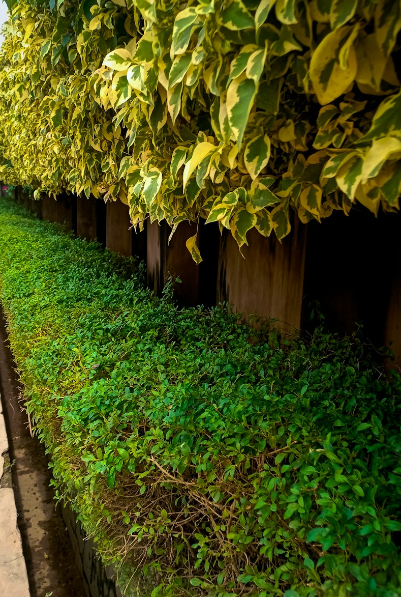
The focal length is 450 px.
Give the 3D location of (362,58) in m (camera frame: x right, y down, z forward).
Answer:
(0.32, -0.47, 0.86)

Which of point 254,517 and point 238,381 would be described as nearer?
point 254,517

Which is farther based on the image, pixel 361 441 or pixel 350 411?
pixel 350 411

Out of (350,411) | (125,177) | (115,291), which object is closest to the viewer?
(350,411)

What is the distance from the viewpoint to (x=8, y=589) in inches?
91.6

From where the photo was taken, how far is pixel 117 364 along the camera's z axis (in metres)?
2.47

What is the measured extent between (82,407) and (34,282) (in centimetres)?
309

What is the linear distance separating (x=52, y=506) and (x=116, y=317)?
134cm

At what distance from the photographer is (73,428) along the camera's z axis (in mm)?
2113

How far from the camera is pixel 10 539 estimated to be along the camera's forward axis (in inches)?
104

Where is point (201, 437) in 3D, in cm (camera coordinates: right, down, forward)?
(1, 52, 171)

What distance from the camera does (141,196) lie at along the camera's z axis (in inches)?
72.6

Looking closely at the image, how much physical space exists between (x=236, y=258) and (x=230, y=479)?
217cm

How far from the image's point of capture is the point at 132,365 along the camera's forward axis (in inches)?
96.3

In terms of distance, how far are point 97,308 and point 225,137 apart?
2.89m

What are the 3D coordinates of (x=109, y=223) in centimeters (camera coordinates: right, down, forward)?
(-133, -111, 666)

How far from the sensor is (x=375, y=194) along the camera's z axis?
994 mm

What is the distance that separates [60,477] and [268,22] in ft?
8.20

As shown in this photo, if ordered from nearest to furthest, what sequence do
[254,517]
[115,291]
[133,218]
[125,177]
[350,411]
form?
[254,517] → [350,411] → [133,218] → [125,177] → [115,291]

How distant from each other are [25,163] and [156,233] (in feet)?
14.3

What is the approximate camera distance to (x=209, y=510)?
1.51m

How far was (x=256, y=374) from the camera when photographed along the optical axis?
2305mm

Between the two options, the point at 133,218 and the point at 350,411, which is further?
the point at 133,218
